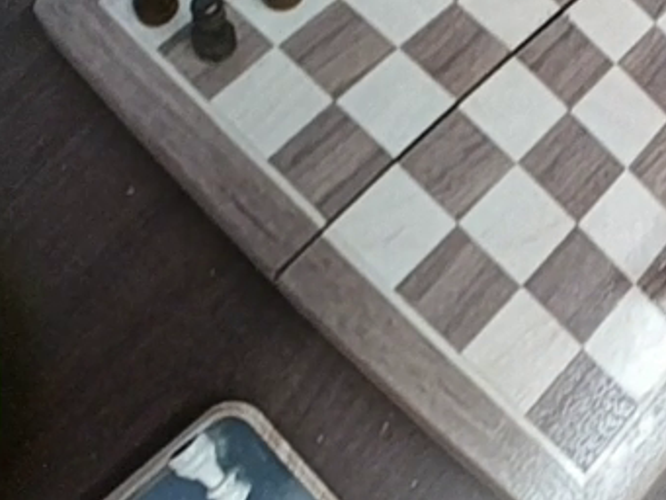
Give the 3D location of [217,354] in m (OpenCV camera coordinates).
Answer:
(-0.041, 0.036, 0.227)

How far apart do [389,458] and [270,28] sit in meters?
0.156

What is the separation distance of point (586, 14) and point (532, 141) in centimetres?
6.2

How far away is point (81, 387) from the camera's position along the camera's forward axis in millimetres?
222

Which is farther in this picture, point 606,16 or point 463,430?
point 606,16

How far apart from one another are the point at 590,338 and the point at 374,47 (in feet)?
0.411

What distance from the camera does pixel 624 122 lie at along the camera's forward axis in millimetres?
223

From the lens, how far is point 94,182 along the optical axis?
0.237 metres

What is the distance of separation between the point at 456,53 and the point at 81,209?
14.8 centimetres

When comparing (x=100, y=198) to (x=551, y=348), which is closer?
(x=551, y=348)

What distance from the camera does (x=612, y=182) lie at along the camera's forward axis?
21.8 centimetres

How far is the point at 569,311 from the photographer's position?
0.684ft

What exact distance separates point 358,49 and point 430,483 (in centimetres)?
15.4

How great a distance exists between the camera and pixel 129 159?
0.239 m

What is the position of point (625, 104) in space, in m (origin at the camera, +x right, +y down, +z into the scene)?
(0.108, -0.055, 0.224)

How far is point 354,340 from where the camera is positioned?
8.03 inches

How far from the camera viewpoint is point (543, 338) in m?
0.206

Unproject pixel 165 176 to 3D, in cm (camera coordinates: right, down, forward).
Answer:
(-6.2, -2.7, 23.8)

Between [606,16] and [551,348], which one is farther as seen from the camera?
[606,16]

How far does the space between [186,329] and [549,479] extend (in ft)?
0.440

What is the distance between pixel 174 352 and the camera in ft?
0.742
